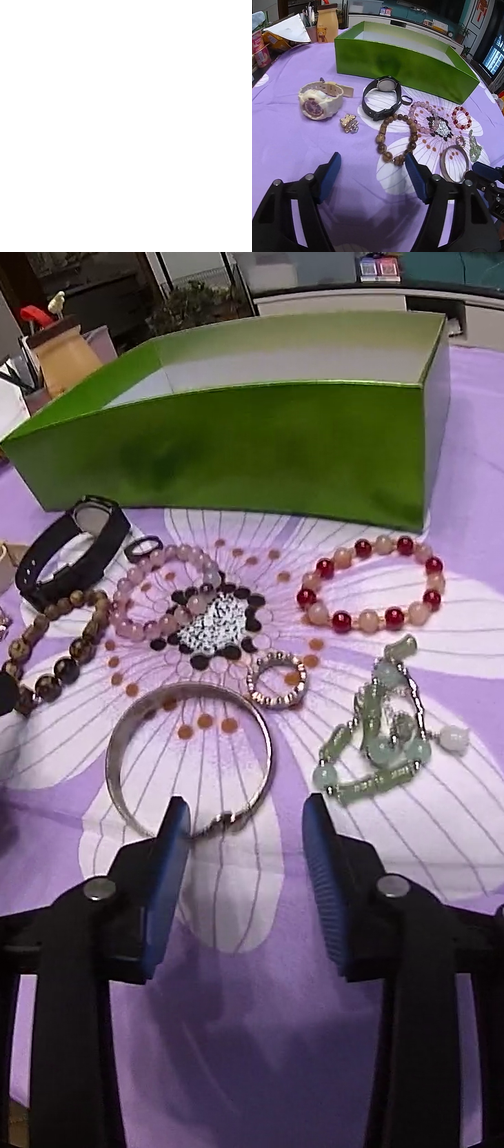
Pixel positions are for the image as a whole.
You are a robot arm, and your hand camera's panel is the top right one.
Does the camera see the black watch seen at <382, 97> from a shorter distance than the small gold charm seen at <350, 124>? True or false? false
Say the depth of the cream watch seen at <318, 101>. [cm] Looks like 12.1 centimetres.
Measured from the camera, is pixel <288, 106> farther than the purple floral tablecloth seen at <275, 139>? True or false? true
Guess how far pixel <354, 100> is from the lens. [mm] About 174 millimetres.
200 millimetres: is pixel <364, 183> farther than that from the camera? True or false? false
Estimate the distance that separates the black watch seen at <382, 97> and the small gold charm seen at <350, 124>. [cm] 7.4 centimetres or so.
